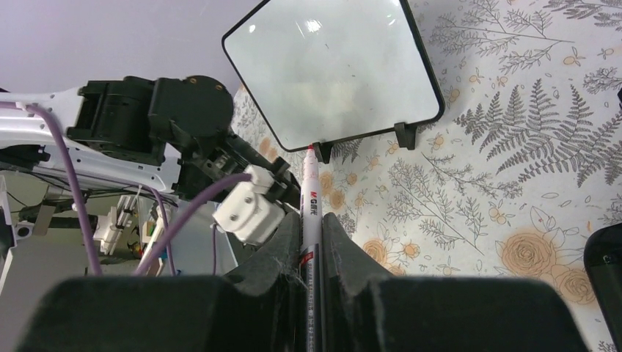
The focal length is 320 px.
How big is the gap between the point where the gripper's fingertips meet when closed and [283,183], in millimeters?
174

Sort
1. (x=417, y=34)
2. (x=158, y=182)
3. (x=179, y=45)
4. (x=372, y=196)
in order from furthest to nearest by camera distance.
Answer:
(x=179, y=45) > (x=158, y=182) > (x=372, y=196) > (x=417, y=34)

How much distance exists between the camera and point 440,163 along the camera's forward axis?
1.216ft

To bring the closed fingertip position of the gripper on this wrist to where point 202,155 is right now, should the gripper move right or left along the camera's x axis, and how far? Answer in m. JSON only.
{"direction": "left", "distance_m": 0.107}

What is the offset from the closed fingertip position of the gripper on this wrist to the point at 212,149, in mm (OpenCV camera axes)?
(-94, -47, 146)

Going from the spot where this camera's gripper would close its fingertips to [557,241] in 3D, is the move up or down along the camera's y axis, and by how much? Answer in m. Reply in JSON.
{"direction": "down", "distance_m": 0.036}

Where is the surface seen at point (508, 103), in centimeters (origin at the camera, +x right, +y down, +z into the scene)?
(20.4, -8.1, 33.0)

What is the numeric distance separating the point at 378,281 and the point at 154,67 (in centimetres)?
87.6

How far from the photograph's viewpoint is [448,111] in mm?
378

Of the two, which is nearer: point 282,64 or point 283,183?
point 283,183

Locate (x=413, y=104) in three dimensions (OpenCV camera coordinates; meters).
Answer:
(0.113, -0.086, 0.360)

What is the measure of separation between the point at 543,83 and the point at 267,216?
298mm

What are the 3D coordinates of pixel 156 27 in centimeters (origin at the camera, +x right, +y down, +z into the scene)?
(-35.9, -34.7, 71.6)

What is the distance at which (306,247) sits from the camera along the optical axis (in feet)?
0.322

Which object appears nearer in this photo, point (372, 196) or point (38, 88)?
point (372, 196)

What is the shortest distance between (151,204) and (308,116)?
0.933 m

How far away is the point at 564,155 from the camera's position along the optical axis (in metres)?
0.284

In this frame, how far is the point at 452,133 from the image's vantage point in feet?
1.205

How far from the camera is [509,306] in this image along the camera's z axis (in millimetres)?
31

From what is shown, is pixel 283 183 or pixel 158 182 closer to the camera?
pixel 283 183

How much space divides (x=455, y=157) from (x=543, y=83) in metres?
0.107

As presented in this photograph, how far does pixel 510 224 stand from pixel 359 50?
241mm

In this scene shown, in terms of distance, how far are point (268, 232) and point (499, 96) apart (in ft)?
0.925

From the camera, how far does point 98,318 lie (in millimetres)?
30

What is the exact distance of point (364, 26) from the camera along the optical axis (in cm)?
33.8

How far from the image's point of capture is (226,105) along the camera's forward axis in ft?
0.915

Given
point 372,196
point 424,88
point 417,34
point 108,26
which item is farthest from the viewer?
point 108,26
